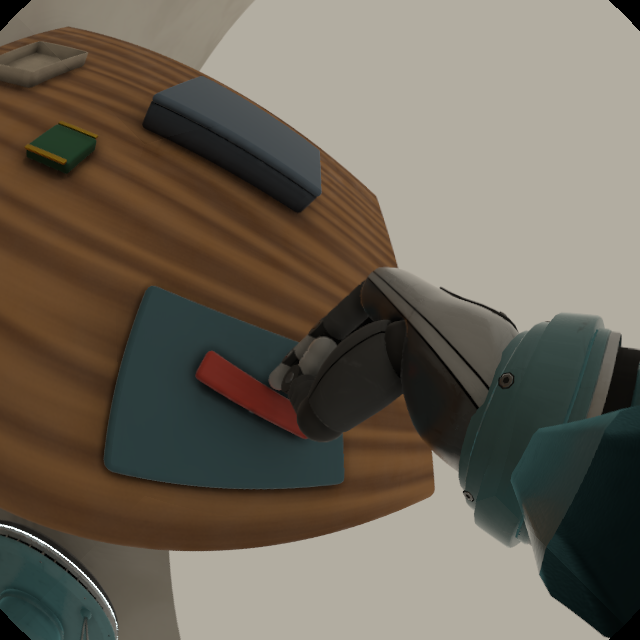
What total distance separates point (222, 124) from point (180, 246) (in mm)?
155

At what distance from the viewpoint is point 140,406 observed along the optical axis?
0.113 m

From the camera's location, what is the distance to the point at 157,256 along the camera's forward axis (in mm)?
166

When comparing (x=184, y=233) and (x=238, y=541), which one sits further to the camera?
(x=184, y=233)

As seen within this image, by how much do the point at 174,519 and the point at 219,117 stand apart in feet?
1.186

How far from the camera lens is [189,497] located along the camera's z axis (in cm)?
11.7

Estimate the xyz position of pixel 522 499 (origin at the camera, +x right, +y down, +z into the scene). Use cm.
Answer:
(2.3, 2.0, 1.8)

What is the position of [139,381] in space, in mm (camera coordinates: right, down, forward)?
(-101, 34, 118)

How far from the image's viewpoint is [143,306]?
0.137 meters

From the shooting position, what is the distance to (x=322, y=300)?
0.928ft

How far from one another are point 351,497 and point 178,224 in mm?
285

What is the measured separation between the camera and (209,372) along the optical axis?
139 millimetres

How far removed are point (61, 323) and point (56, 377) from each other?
3.3cm

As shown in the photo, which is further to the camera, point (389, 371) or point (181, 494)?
point (181, 494)

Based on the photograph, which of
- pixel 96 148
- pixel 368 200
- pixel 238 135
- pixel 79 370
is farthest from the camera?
pixel 368 200

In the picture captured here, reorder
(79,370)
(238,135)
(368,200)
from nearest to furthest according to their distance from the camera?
(79,370) → (238,135) → (368,200)

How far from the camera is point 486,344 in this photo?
0.185ft

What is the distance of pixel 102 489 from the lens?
0.274 ft

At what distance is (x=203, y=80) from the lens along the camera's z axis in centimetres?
22.7

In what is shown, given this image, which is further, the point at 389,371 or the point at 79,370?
the point at 79,370

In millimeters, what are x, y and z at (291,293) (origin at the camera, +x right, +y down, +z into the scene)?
(-28, -26, 253)

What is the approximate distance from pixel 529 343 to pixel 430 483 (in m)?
0.345

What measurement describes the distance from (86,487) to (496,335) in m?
0.193
